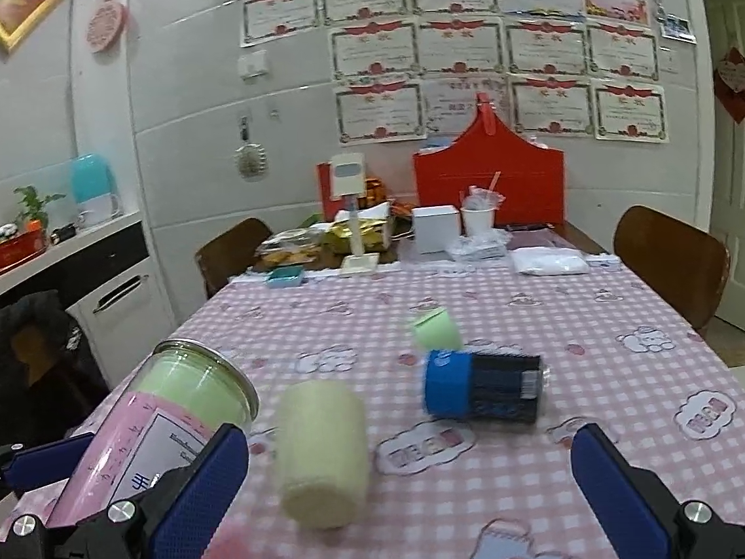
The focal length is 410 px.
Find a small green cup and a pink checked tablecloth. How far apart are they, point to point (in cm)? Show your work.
Small green cup: at (438, 328), depth ~ 46.8 cm
Pink checked tablecloth: at (638, 359), depth ~ 44.5 cm
Offset in the image plane ~ 25.6 cm
Depth offset = 46.8 - 44.5 = 2.3 cm
Straight-line distance = sqrt(offset in the image plane**2 + depth offset**2) = sqrt(25.6**2 + 2.3**2) = 25.7 cm
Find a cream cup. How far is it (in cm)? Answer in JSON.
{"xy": [321, 461], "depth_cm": 26.7}
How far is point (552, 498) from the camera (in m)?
0.289
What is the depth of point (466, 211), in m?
0.886
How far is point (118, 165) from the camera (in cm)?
122.3
